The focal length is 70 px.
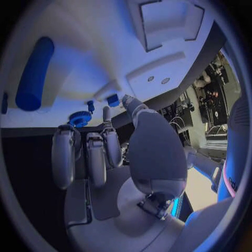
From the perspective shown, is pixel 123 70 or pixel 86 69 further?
pixel 123 70

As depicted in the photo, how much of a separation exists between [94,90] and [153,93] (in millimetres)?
165

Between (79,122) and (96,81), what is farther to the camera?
(79,122)

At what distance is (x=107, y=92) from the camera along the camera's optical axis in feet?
0.40

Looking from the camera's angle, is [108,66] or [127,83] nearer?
[108,66]

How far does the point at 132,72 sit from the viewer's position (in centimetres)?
10.4

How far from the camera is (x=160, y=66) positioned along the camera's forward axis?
9.3cm

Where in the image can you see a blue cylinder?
[34, 73]

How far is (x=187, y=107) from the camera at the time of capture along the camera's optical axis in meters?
1.04

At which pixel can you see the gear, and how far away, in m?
(79, 119), 0.160 m

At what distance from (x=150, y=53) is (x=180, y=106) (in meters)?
1.50

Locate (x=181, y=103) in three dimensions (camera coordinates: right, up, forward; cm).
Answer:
(108.0, 32.5, 104.3)

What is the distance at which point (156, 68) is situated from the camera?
97 mm

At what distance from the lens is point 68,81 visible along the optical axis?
0.232 feet

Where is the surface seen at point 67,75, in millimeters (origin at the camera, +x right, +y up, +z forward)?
(-70, 50, 63)

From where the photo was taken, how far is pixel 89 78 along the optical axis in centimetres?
8.5

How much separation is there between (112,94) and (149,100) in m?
0.18

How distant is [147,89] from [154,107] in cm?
27.2

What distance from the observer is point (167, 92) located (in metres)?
0.25
